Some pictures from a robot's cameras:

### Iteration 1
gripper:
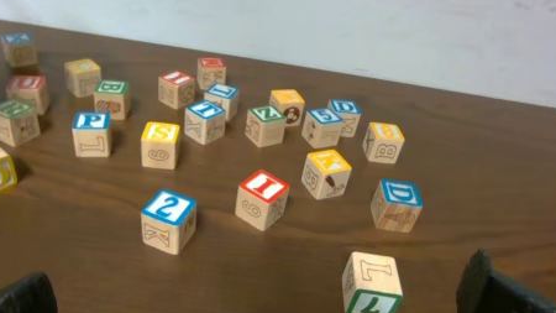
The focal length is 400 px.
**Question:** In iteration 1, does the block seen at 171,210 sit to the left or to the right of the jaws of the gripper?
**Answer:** Left.


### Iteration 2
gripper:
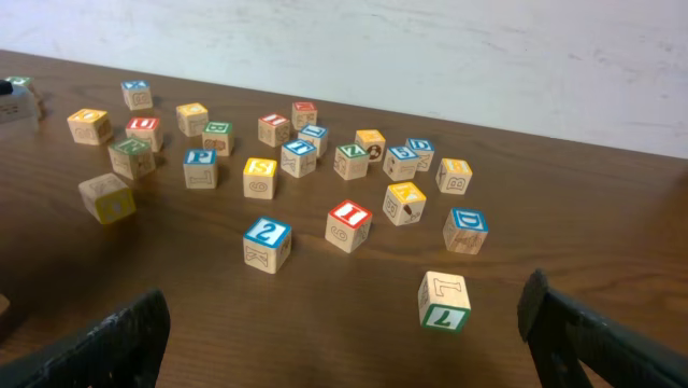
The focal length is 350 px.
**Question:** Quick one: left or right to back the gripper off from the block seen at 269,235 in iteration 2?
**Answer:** Right.

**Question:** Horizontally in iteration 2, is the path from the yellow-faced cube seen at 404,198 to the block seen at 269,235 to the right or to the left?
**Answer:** Left.

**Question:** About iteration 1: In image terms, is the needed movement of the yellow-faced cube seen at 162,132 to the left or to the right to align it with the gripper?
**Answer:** Right.

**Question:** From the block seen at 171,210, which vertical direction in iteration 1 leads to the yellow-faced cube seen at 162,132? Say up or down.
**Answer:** Up.

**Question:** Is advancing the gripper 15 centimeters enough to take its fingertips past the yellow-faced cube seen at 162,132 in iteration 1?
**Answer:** No.

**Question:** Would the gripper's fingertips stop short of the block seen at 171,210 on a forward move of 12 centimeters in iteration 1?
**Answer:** Yes.

